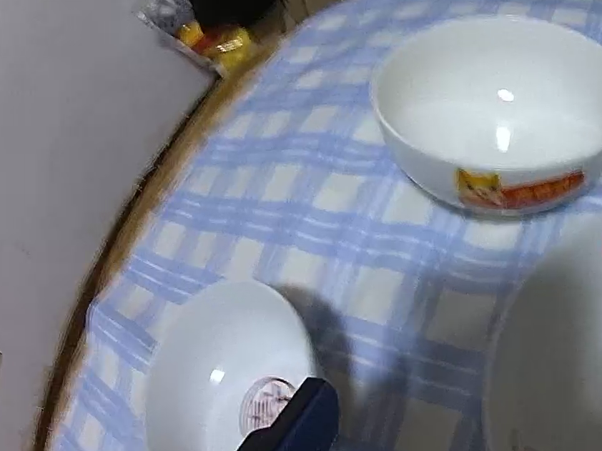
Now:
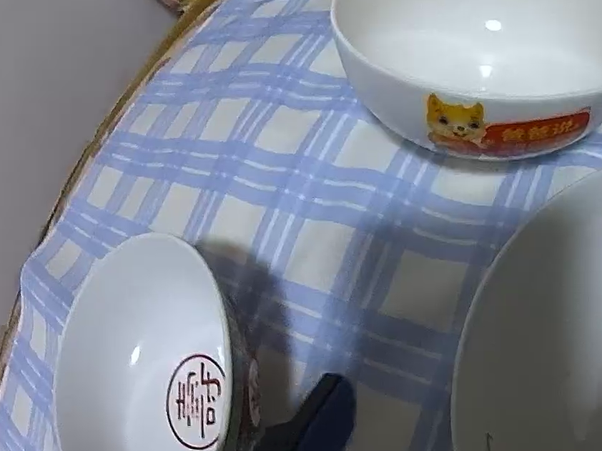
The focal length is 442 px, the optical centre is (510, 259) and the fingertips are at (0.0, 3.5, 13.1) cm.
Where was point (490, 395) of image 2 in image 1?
[515, 398]
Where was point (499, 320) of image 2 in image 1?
[519, 339]
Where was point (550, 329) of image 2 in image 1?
[563, 345]
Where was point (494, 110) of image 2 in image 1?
[507, 178]
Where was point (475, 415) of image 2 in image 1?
[503, 413]
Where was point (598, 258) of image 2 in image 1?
[599, 286]
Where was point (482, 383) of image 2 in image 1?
[508, 388]
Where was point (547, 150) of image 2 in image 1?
[553, 204]
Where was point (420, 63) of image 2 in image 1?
[447, 136]
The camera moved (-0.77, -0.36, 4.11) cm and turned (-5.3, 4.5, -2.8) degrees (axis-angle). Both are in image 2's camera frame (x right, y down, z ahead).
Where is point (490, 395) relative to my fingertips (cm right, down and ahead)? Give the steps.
Match in image 1: (515, 398)
Lens distortion: small
Without the rotation = (515, 398) rotated by (5.3, -4.5, 2.8) degrees = (475, 354)
Disparity in y = 354 - 395 = -41 px
Pixels from centre = 354 - 259 = 95 px
Depth = (focal length × move down - pixels from centre × move ahead) / disparity = (442 × (-0.36) - 95 × 4.11) / (-41) = (-159.12 - 390.45) / (-41) = -549.57 / (-41) = 13.4 cm
Right of the camera = (x - centre x) × depth / focal length = (490 - 510) × 13.4 / 442 = -0.6 cm
Down from the camera = (y - centre y) × depth / focal length = (395 - 259) × 13.4 / 442 = 4.1 cm
Offset = (right, down, depth) - fingertips = (-0.6, 4.1, 13.4) - (0.0, 3.5, 13.1) = (-0.6, 0.6, 0.3) cm
Between the fingers? yes
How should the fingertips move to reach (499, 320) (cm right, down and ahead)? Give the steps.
Match in image 1: (519, 339)
Lens distortion: small
Without the rotation = (519, 339) rotated by (5.3, -4.5, 2.8) degrees = (481, 297)
Disparity in y = 297 - 320 = -23 px
Pixels from centre = 297 - 259 = 38 px
Depth = (focal length × move down - pixels from centre × move ahead) / disparity = (442 × (-0.36) - 38 × 4.11) / (-23) = (-159.12 - 156.18) / (-23) = -315.3 / (-23) = 13.7 cm
Right of the camera = (x - centre x) × depth / focal length = (499 - 510) × 13.7 / 442 = -0.3 cm
Down from the camera = (y - centre y) × depth / focal length = (320 - 259) × 13.7 / 442 = 1.9 cm
Offset = (right, down, depth) - fingertips = (-0.3, 1.9, 13.7) - (0.0, 3.5, 13.1) = (-0.3, -1.6, 0.6) cm
Between the fingers? maybe
